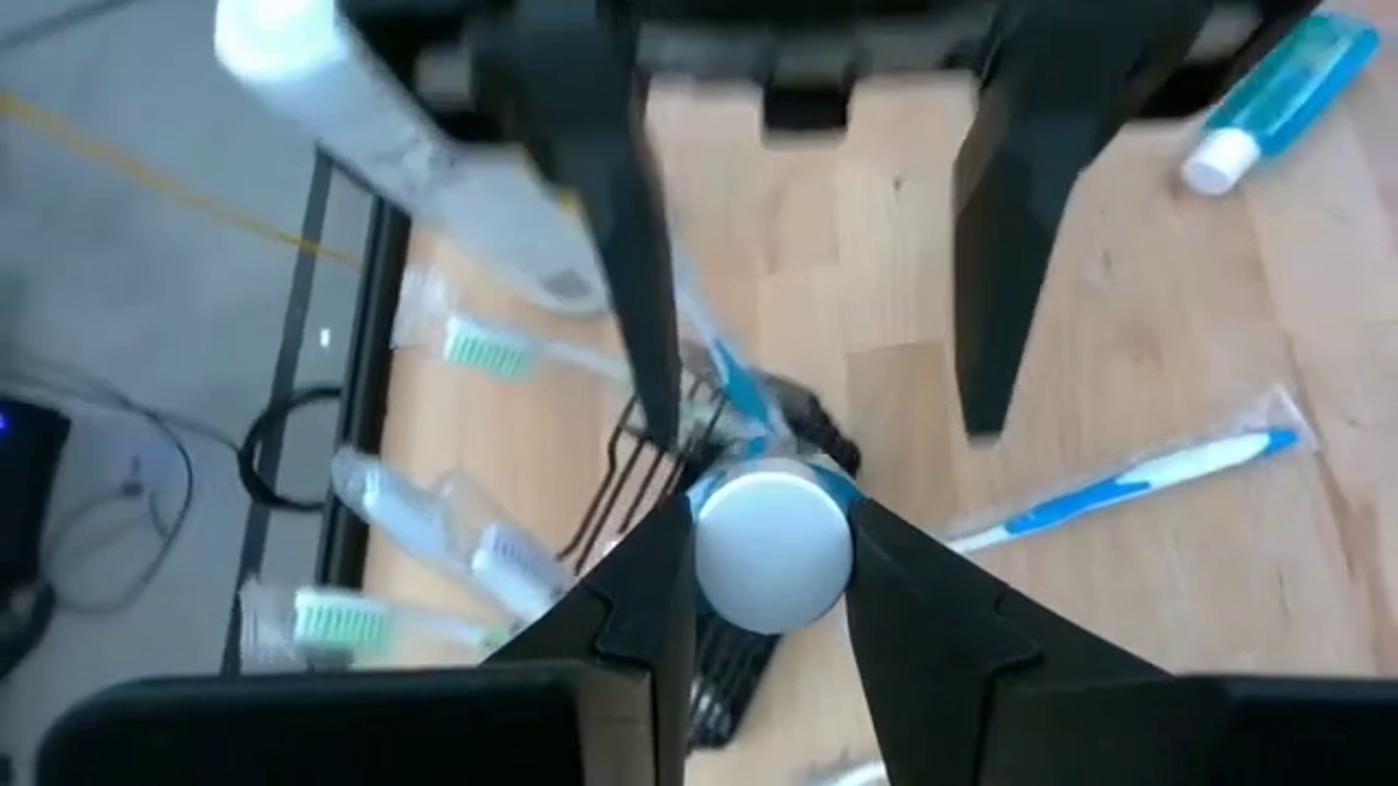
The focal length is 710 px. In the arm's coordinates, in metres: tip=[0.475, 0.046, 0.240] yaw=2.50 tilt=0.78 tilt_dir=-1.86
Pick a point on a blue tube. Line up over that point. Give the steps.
Blue tube: pixel (769, 542)
Spot straight below the gripper: (770, 523)
Offset right in the image ≈ 0.003 m
Offset up in the image ≈ -0.006 m
Image right, in the arm's axes = (cos(yaw), sin(yaw)) = (cos(2.50), sin(2.50)) = (-0.801, 0.598)
Image up, in the arm's axes = (-sin(yaw), cos(yaw)) = (-0.598, -0.801)
Move = offset right * image right + offset up * image up = 0.003 * (-0.801, 0.598) + (-0.006) * (-0.598, -0.801) = (0.001, 0.007) m
New position = tip + move = (0.475, 0.046) + (0.001, 0.007) = (0.476, 0.053) m
Distance to move = sqrt(0.001^2 + 0.007^2) = 0.007 m
Lined up already (within 0.02 m)? 0.007 < 0.02, so yes
